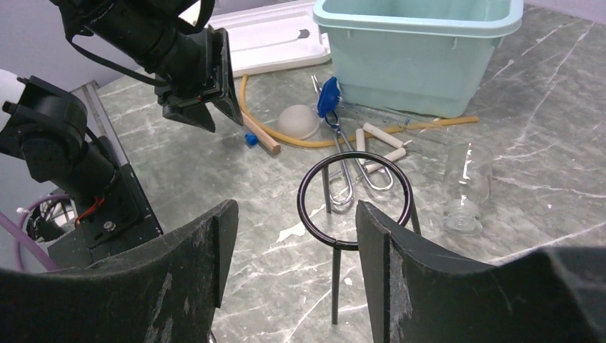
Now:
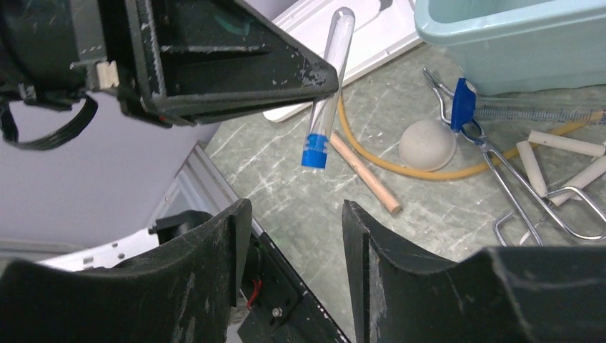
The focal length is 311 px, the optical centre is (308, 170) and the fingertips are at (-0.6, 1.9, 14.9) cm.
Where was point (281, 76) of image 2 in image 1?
out of view
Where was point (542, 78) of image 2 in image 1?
[380, 91]
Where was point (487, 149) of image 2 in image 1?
[337, 132]
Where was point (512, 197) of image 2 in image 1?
[344, 165]
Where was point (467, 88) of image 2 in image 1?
[334, 84]
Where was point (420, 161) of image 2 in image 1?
[289, 131]
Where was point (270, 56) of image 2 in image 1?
out of view
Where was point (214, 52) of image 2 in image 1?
out of view
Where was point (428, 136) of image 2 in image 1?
[300, 115]
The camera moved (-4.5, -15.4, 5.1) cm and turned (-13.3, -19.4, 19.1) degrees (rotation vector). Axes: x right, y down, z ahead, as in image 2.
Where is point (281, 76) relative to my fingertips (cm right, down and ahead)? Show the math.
Match in image 1: out of view, so can't triangulate
Depth by eye: about 14.7 cm
Right of the camera = (x - centre x) * depth / focal length = (281 - 308) * 14.7 / 311 = -1.3 cm
Down from the camera = (y - centre y) * depth / focal length = (76 - 170) * 14.7 / 311 = -4.4 cm
Offset = (right, down, depth) - fingertips = (-1.3, -4.4, 14.7) - (-0.6, 1.9, 14.9) = (-0.7, -6.3, -0.2) cm
Is that point where the fingertips would close? no
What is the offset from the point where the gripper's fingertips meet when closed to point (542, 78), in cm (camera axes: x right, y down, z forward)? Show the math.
Match in image 1: (380, 91)
Lens distortion: small
Corrected for the turn = (380, 91) rotated by (13.3, 19.4, -19.1) degrees = (465, -56)
Disparity in y = -56 - 78 = -134 px
Pixels from centre = -56 - 170 = -226 px
Depth = (focal length * move down - pixels from centre * move ahead) / disparity = (311 * (-15.4) - (-226) * 5.1) / (-134) = (-4789.4 - (-1152.6)) / (-134) = -3636.8 / (-134) = 27.1 cm
Right of the camera: about 20.7 cm
Down from the camera: about -8.1 cm
Offset = (right, down, depth) - fingertips = (20.7, -8.1, 27.1) - (-0.6, 1.9, 14.9) = (21.3, -10.0, 12.2) cm
Is that point where the fingertips would close? no
